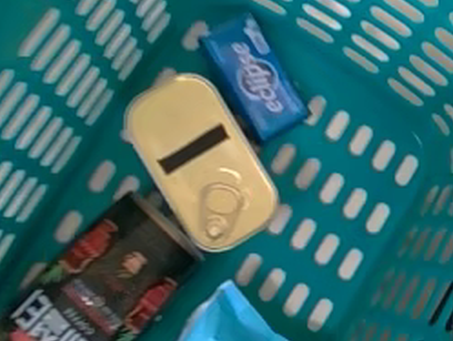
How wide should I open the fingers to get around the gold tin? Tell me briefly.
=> Around 2.3 inches, I'd say.
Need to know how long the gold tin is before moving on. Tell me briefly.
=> 4.0 inches.
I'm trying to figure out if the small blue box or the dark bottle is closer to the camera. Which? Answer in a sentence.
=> It's the dark bottle.
